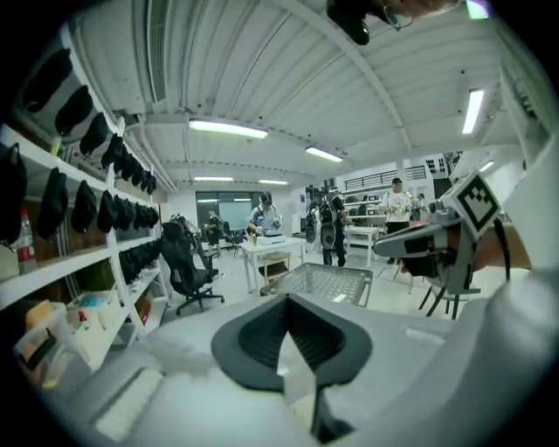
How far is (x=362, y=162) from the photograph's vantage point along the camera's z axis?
3617 millimetres

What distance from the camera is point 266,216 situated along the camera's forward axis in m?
1.97

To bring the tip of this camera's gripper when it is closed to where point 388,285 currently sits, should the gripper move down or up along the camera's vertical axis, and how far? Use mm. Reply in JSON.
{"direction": "down", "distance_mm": 817}

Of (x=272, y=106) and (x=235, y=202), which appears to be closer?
(x=272, y=106)

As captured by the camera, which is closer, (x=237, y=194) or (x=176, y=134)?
(x=176, y=134)

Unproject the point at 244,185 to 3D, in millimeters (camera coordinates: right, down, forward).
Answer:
(-1573, -1695, 5159)

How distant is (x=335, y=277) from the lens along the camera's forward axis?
0.88 meters

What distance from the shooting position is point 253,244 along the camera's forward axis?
1.64 metres

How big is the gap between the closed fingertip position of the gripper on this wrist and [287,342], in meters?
1.31

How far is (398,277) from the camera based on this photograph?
166.5 cm

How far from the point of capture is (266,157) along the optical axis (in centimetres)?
339.9

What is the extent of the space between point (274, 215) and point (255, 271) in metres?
0.94

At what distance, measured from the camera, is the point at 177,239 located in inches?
46.38

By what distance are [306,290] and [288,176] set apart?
4.50 metres

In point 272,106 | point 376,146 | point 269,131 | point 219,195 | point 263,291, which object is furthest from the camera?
point 219,195

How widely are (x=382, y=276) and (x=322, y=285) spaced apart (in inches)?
70.97

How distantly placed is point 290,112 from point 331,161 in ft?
8.24

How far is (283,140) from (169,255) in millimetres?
2674

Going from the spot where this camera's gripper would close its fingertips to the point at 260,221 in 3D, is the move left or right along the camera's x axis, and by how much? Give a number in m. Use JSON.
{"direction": "left", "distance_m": 0.349}

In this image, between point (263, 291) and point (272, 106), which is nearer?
point (263, 291)

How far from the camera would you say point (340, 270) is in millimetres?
979

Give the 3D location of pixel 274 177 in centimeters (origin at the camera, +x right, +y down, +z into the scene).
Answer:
(-31.2, -177.5, 457.9)

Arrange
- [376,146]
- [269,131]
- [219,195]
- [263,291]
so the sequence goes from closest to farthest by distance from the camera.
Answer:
[263,291] < [269,131] < [376,146] < [219,195]

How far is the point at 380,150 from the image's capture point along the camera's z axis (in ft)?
9.34

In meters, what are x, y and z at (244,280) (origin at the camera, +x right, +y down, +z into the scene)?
(-0.713, 1.006, 2.301)

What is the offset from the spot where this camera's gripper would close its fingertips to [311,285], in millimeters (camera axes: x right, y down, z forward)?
(174, 333, 698)

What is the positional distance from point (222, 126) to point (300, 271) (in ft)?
6.85
